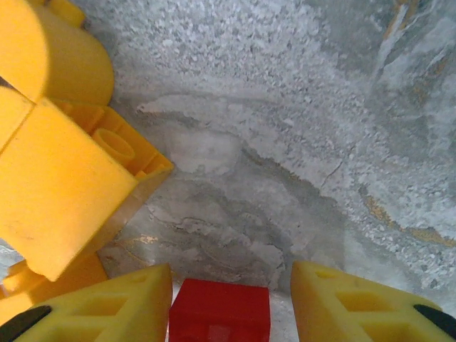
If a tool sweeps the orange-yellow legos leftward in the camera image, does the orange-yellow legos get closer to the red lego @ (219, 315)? No
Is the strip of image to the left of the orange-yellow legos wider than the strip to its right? No
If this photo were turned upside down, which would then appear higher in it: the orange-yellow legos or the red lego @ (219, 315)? The red lego
